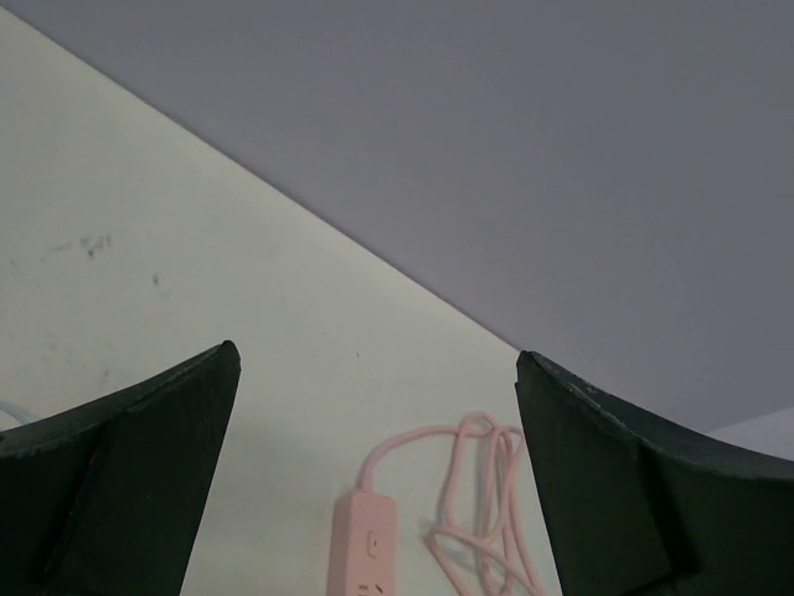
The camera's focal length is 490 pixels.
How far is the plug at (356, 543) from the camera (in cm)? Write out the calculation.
Physical size ~ 4.9 cm
Edge pixels: (332, 542), (395, 546)
Apparent size = sqrt((395 - 332)**2 + (546 - 542)**2) = 63 px
Distance = focal length * physical size / apparent size = 490 * 4.9 / 63 = 38.1 cm
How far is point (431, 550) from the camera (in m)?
0.430
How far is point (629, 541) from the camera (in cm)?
7.7
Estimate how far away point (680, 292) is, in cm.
58.5
